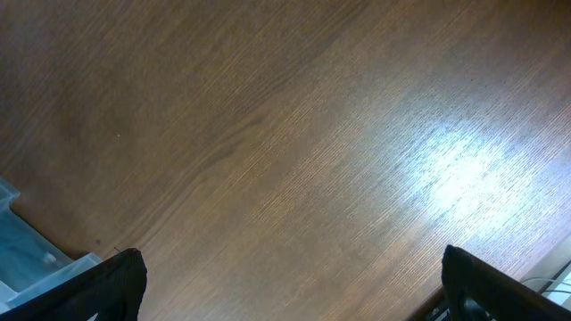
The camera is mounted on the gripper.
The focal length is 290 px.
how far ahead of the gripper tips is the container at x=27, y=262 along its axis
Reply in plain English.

Around 18.3 cm forward.

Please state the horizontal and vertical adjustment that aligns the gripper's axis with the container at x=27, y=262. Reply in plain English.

Shift 30.3 cm left and 18.0 cm down.

